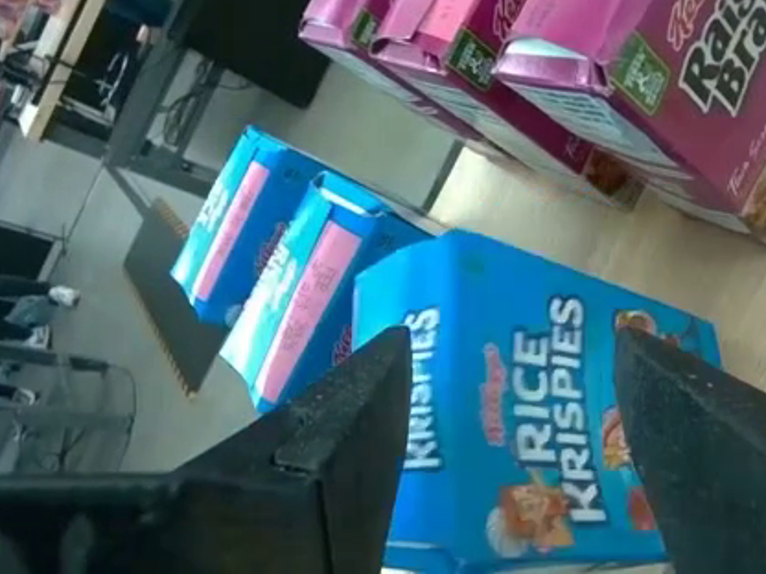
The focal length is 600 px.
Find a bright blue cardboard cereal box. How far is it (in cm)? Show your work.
Location: (267, 172)
Opposite edges: (192, 305), (286, 146)
Size in the image = √((286 − 192)² + (305 − 146)²) = 185 px
Actual size ≈ 6.9 cm
Distance from the camera = focal length × actual size ÷ size in the image = 600 × 6.9 ÷ 185 = 22.4 cm
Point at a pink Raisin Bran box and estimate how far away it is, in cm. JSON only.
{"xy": [689, 50], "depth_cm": 14.1}
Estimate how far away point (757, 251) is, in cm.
21.7
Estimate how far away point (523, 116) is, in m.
0.196
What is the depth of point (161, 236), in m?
3.248
